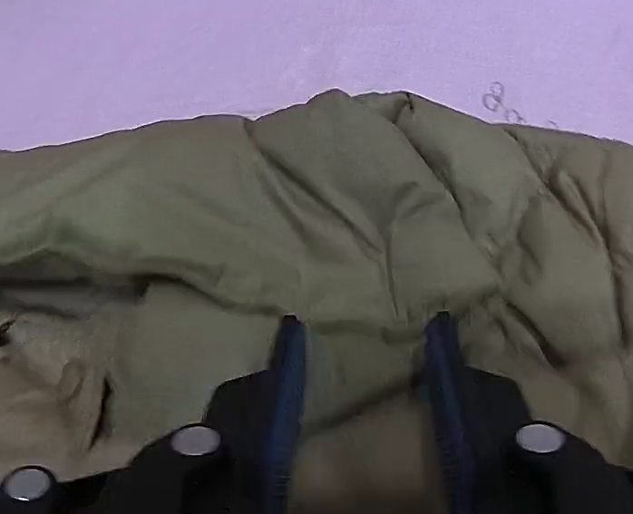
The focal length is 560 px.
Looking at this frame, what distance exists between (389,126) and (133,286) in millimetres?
87

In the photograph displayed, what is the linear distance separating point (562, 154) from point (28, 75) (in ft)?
0.985

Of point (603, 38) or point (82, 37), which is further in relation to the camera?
point (82, 37)

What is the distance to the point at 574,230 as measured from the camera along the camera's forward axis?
0.425 ft

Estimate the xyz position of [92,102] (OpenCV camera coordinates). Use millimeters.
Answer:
(-115, -75, 262)

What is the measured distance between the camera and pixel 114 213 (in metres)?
0.160

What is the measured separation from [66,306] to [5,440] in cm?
4.8

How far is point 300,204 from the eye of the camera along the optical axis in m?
0.152

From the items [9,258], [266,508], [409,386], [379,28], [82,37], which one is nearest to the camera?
[266,508]

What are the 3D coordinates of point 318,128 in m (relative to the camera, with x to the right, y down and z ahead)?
(0.000, -0.037, 0.157)

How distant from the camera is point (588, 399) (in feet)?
0.347

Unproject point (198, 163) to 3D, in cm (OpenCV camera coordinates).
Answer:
(-3.5, -2.7, 16.4)

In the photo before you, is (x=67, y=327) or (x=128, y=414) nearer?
(x=128, y=414)

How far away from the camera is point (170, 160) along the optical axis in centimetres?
16.5

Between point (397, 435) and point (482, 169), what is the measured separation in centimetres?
7.2

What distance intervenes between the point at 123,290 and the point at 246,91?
0.108 meters

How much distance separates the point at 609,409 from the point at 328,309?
7.0 centimetres

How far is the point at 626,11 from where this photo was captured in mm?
195

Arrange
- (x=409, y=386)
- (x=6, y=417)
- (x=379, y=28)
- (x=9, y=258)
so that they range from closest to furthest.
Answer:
(x=409, y=386) → (x=6, y=417) → (x=9, y=258) → (x=379, y=28)

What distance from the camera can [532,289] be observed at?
12.4 centimetres

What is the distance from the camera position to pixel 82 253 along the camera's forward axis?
0.159 m

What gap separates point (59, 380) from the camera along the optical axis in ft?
0.511

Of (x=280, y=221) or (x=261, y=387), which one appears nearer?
(x=261, y=387)
